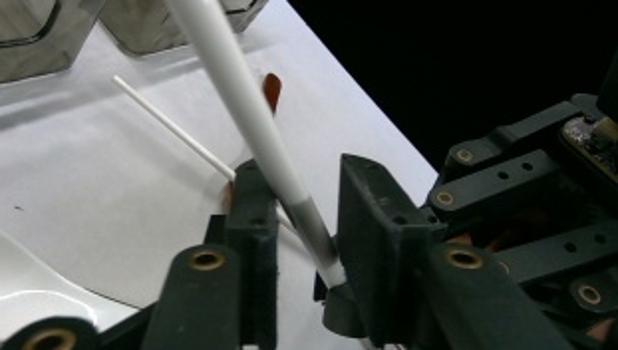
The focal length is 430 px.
Operator: What's the spatial distance between the spot at pixel (499, 193) and the spot at pixel (171, 177) in cm? No need to be exact.
Robot: Around 17 centimeters.
Operator: The spot at pixel (154, 42) — depth in cm? No need to be exact.
Robot: I'd estimate 27 centimeters.
Operator: For this image, is the spot at pixel (124, 138) less than 44 centimeters away from the camera?
Robot: Yes.
Operator: Can you tell how far the spot at pixel (42, 281) is from the camera in cm? No need to be exact.
Robot: Roughly 16 centimeters from the viewpoint.
Operator: The spot at pixel (171, 177) further away than the spot at pixel (0, 166)?
Robot: Yes.
